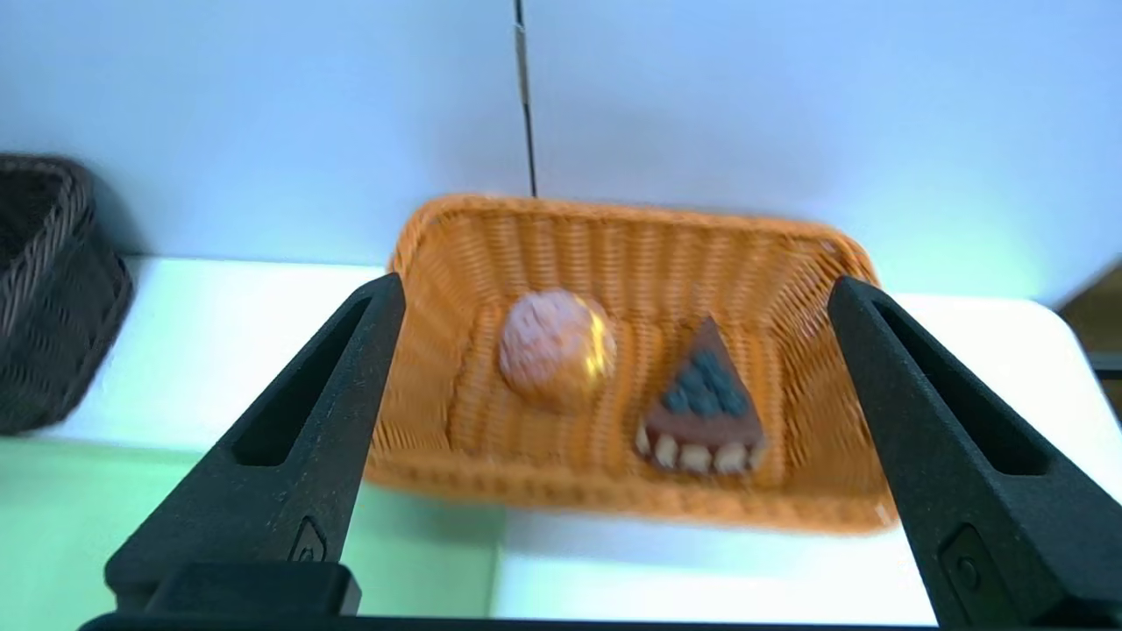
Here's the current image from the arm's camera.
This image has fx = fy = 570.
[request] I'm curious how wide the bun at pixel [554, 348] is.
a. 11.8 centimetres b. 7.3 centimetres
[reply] b. 7.3 centimetres
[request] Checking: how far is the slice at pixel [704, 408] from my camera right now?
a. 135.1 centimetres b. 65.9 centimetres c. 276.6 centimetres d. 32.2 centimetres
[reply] d. 32.2 centimetres
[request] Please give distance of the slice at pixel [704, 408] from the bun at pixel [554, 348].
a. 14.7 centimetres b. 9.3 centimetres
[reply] b. 9.3 centimetres
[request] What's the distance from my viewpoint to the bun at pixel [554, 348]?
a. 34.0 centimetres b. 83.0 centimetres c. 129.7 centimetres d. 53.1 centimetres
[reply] a. 34.0 centimetres
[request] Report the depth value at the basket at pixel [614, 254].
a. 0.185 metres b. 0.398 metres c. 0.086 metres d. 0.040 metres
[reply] b. 0.398 metres
